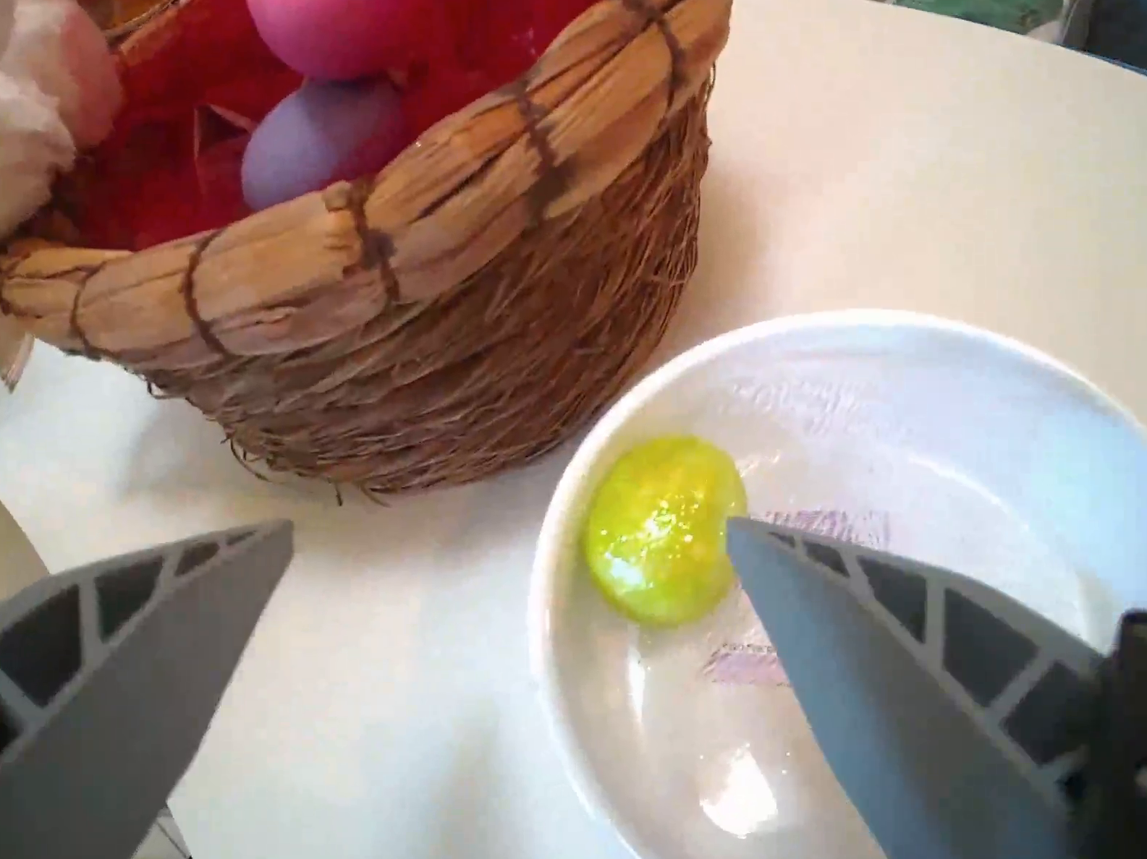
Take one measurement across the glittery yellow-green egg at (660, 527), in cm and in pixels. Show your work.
Actual span ≈ 4.3 cm
Edge pixels: (642, 625), (678, 434)
Span in the image = √((678 − 642)² + (625 − 434)²) = 194 px
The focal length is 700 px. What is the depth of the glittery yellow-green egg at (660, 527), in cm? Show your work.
Distance from the camera = focal length × actual span / span in the image = 700 × 4.3 / 194 = 15.5 cm
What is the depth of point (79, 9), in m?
0.204
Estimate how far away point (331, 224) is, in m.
0.134
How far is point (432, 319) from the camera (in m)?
0.161
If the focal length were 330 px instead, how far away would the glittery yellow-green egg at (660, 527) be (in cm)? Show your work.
Distance from the camera = focal length × actual span / span in the image = 330 × 4.3 / 194 = 7.3 cm
